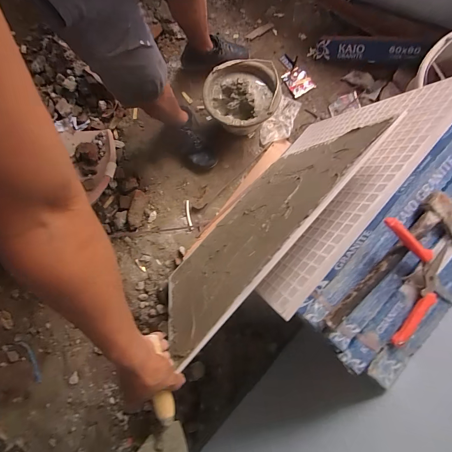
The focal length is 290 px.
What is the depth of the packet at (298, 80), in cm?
112.6
